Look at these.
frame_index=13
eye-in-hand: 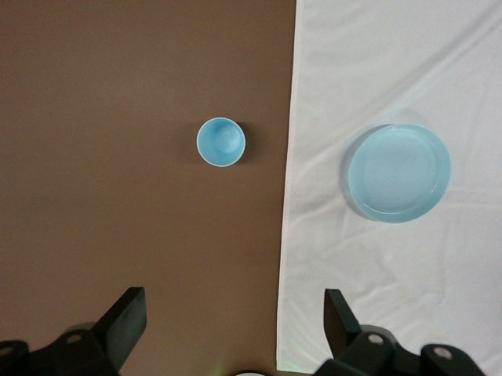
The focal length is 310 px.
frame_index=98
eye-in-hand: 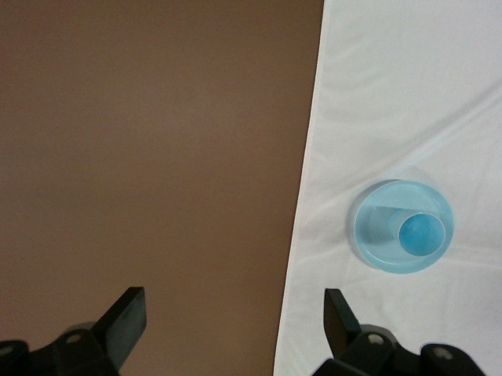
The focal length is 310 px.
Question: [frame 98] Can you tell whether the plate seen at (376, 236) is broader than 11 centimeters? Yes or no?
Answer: Yes.

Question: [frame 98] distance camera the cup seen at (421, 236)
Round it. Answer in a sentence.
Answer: The range from the camera to the cup seen at (421, 236) is 53 centimeters.

